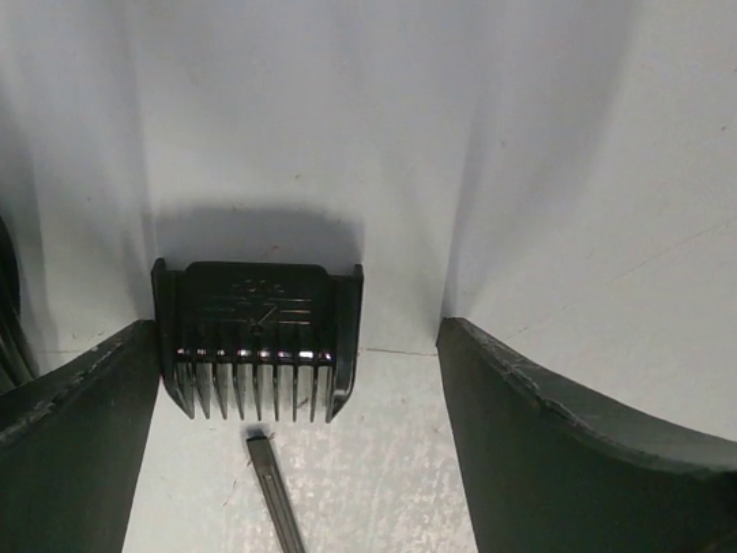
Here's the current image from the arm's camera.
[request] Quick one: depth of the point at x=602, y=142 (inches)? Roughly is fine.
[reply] about 5 inches
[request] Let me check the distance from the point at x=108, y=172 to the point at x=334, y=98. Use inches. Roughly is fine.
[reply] about 2 inches
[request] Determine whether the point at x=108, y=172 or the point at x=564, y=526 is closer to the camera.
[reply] the point at x=564, y=526
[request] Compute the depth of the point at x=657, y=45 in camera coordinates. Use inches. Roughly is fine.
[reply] about 5 inches
